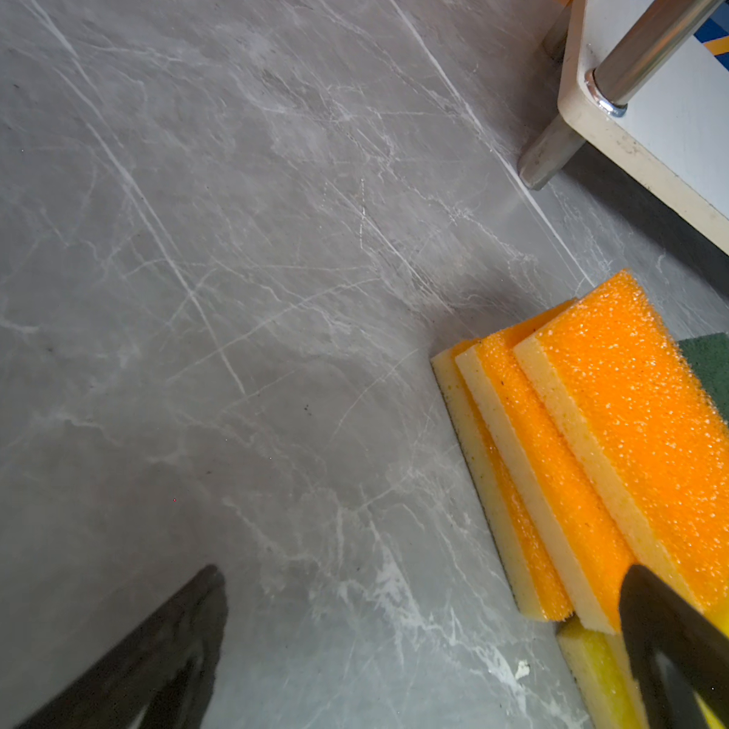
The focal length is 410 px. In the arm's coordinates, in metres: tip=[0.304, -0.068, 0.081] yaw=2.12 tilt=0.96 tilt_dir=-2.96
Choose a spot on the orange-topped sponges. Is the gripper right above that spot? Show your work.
Orange-topped sponges: pixel (633, 442)
Where the gripper would land: (334, 576)
Offset right in the picture ≈ 0.093 m
Offset up in the picture ≈ 0.043 m
Picture right, in the arm's axes = (cos(yaw), sin(yaw)) = (cos(2.12), sin(2.12)) = (-0.522, 0.853)
Picture up, in the arm's axes = (-sin(yaw), cos(yaw)) = (-0.853, -0.522)
Move = offset right · picture right + offset up · picture up = 0.093 · (-0.522, 0.853) + 0.043 · (-0.853, -0.522) = (-0.085, 0.057) m
Goal = tip + move = (0.304, -0.068) + (-0.085, 0.057) = (0.219, -0.011) m
Distance to move = √((-0.085)² + 0.057²) = 0.102 m
Lined up (within 0.02 m)? 0.102 ≥ 0.02, so no
